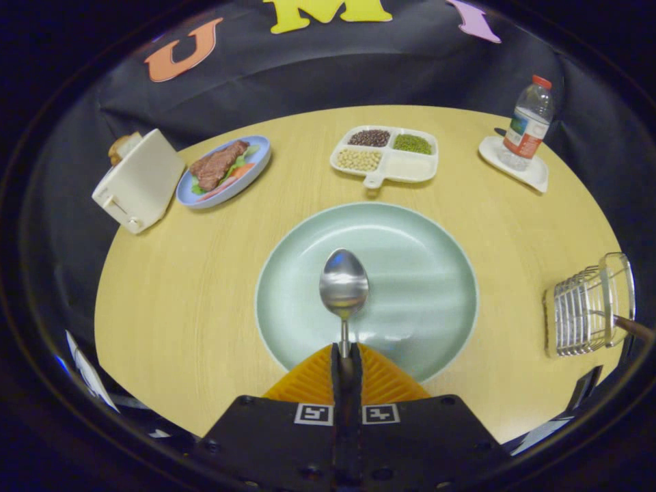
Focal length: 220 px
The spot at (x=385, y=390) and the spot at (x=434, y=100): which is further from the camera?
the spot at (x=434, y=100)
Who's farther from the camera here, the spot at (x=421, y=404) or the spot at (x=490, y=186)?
the spot at (x=490, y=186)
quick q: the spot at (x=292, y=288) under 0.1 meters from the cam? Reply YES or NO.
NO
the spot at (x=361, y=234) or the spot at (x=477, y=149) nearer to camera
the spot at (x=361, y=234)
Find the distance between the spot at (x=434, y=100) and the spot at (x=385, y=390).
roughly 0.846 meters
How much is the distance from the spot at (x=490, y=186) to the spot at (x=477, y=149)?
roughly 0.135 meters
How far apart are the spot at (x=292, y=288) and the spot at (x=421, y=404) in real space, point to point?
roughly 0.179 meters
